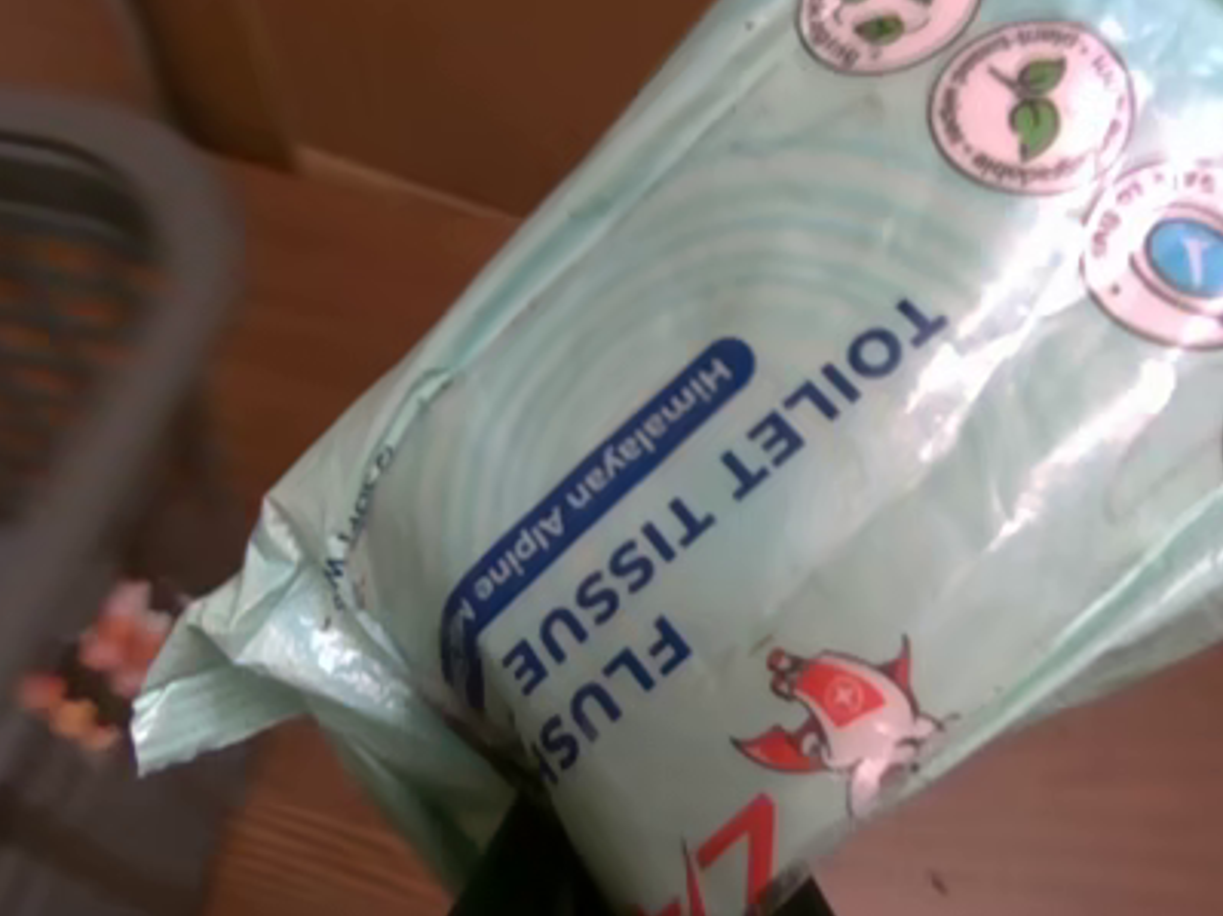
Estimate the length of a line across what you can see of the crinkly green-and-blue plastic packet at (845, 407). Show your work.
Actual size ≈ 5.6 cm
Edge pixels: (659, 76), (1023, 722)
Size in pixels = √((1023 − 659)² + (722 − 76)²) = 741 px
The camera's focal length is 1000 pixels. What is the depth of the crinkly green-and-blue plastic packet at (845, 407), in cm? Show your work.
Depth = focal length × actual size / size in pixels = 1000 × 5.6 / 741 = 7.6 cm
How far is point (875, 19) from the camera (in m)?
0.074
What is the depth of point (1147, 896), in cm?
45.8
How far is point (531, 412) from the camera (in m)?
0.078
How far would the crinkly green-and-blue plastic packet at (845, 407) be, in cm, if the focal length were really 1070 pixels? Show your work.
Depth = focal length × actual size / size in pixels = 1070 × 5.6 / 741 = 8.1 cm
